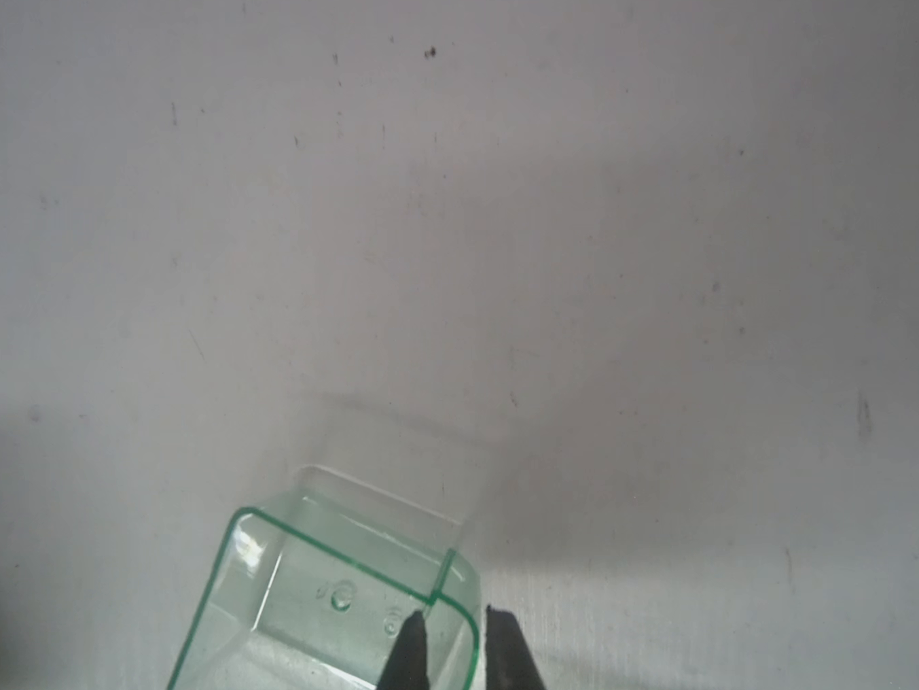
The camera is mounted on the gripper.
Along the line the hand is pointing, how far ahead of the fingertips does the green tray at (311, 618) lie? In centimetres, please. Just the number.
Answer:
2.7
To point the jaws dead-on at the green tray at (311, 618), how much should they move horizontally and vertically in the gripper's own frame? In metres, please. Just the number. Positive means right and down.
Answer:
[-0.038, 0.033]
